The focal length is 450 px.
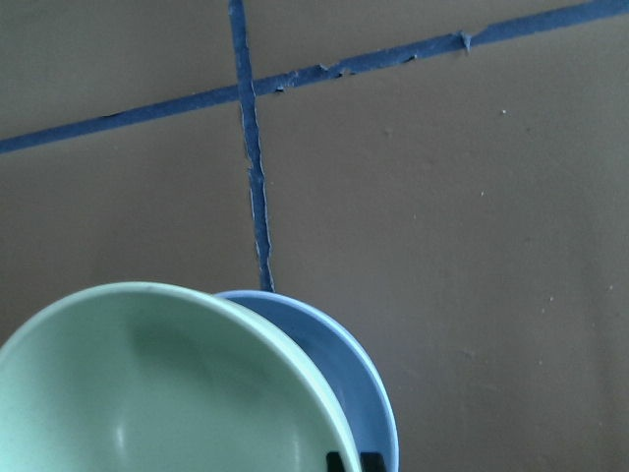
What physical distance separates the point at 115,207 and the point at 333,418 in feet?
0.681

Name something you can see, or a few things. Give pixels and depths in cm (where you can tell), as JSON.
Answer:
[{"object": "blue bowl", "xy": [339, 353]}, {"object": "green bowl", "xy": [146, 393], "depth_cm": 19.4}]

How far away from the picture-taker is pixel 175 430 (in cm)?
19.2

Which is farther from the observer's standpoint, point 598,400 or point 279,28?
point 279,28

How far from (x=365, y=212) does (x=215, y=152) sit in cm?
10.1

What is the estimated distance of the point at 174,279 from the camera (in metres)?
0.288

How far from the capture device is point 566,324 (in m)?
0.228

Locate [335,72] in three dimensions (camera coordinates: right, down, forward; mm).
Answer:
(11, -93, 261)

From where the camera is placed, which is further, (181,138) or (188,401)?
(181,138)

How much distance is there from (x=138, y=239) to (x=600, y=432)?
0.927ft

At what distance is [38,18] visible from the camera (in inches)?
12.56

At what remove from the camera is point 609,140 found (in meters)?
0.223

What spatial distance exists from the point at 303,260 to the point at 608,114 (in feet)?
0.572

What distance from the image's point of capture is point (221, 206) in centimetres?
28.0

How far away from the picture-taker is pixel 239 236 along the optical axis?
0.907 feet

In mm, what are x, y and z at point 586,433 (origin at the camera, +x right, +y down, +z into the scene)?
(135, 99, 225)

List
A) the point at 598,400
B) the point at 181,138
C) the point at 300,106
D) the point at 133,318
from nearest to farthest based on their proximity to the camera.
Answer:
the point at 133,318, the point at 598,400, the point at 300,106, the point at 181,138

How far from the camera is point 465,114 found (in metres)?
0.242
